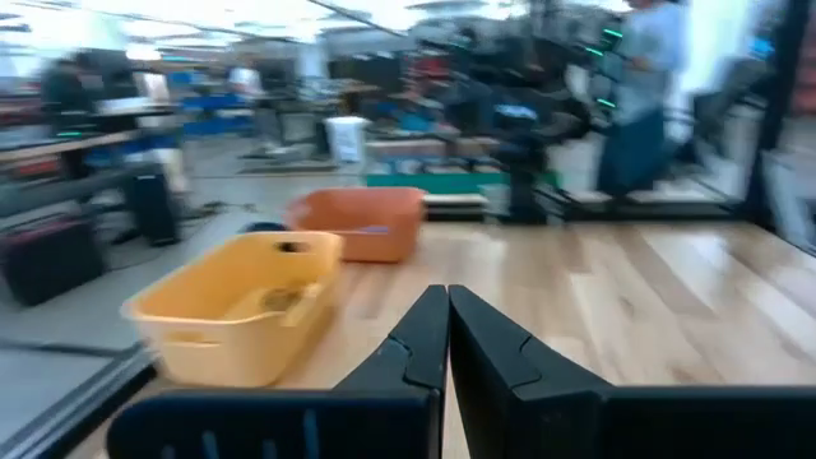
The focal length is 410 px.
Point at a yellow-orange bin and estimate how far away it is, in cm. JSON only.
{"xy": [231, 307], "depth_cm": 49.4}
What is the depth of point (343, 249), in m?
0.613
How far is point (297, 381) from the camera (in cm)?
37.4
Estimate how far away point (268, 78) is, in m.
4.784
